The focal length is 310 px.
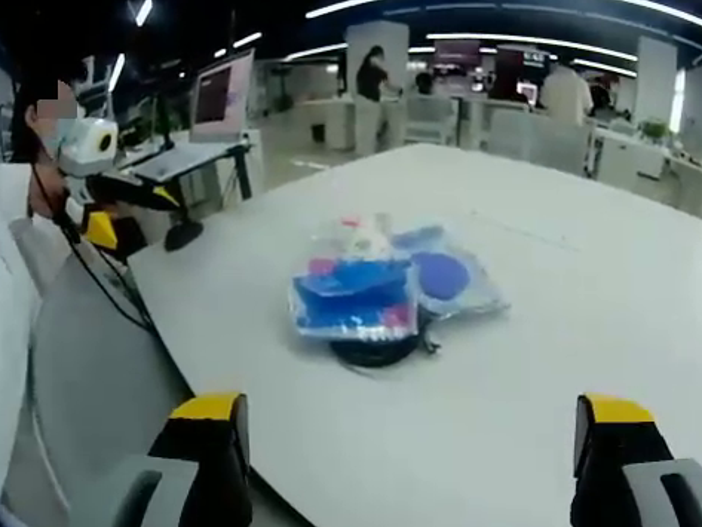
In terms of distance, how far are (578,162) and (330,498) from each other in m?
1.362

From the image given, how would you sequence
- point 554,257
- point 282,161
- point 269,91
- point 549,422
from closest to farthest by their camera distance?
1. point 549,422
2. point 554,257
3. point 282,161
4. point 269,91

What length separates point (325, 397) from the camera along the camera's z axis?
29.2 centimetres

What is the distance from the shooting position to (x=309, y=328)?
1.100 feet

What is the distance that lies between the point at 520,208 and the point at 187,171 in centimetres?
76.2

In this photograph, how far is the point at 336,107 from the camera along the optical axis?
4102 millimetres

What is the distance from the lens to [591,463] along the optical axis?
53 millimetres

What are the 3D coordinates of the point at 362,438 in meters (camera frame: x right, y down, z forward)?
(0.005, 0.156, 0.249)

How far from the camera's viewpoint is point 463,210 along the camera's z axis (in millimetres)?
635

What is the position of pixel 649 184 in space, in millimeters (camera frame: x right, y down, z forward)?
(4374, -1197, 2976)

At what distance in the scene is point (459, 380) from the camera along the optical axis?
0.945ft

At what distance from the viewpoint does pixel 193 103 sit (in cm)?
85.1

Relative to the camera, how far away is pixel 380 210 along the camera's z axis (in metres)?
0.664

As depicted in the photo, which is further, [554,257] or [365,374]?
[554,257]

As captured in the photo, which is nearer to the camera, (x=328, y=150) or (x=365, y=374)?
(x=365, y=374)

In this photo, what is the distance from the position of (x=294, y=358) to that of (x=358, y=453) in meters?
0.135

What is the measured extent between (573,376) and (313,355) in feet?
0.950

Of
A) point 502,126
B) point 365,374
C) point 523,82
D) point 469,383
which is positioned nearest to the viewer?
point 469,383

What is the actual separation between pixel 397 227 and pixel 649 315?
18.49 inches

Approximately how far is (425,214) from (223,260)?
40.5 centimetres

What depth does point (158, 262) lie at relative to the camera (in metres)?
0.557

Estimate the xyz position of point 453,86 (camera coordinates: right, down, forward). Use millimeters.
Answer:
(1122, -2076, 3106)

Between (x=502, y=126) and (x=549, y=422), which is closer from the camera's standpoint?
(x=549, y=422)
